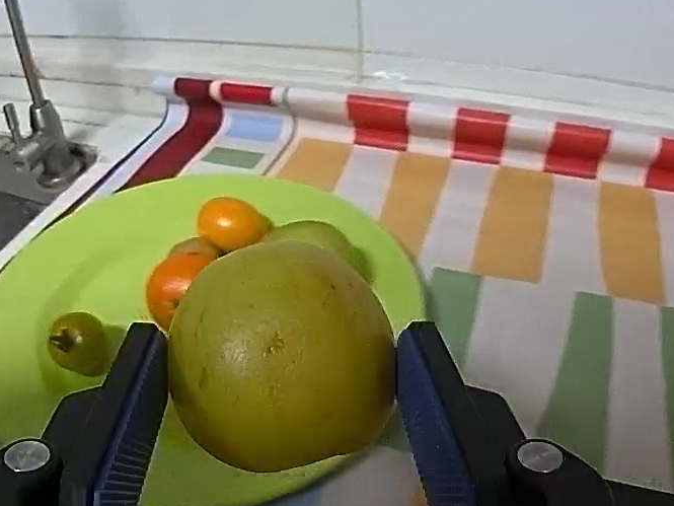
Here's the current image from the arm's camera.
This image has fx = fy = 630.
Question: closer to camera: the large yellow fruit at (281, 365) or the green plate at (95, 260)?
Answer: Of the two, the large yellow fruit at (281, 365) and the green plate at (95, 260), the one nearest the camera is the large yellow fruit.

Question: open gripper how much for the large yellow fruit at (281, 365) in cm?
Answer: Width-wise, the large yellow fruit at (281, 365) comes in at 4.3 cm.

